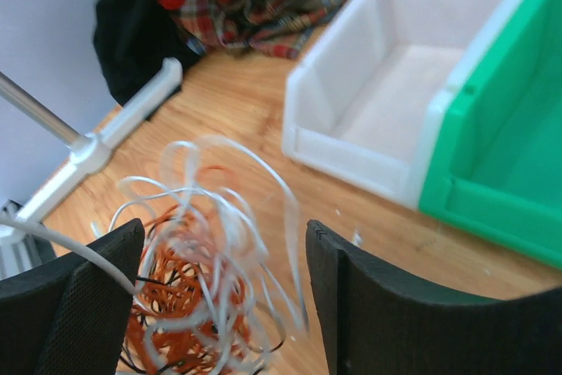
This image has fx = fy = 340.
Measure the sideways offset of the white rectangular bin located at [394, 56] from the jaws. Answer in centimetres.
Maybe 15.8 cm right.

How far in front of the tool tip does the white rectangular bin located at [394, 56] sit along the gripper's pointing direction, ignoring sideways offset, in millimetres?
It's 228 mm.

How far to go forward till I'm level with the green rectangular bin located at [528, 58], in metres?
About 0.122 m along the axis.

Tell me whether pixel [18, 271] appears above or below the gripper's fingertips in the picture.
In the picture, pixel [18, 271] is below the gripper's fingertips.

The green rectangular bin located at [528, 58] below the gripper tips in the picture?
No.

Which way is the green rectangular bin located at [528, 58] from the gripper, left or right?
Right, no doubt.

